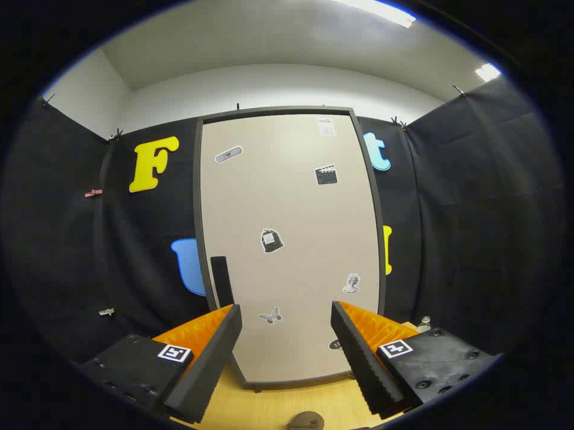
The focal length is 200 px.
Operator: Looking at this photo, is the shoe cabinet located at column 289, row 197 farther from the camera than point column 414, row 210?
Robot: No
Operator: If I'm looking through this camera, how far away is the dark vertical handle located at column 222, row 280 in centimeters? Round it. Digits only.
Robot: 33
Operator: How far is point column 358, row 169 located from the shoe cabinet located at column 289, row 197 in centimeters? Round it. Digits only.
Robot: 16
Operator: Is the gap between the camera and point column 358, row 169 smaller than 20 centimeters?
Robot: No
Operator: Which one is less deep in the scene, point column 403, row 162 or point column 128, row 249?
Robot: point column 128, row 249
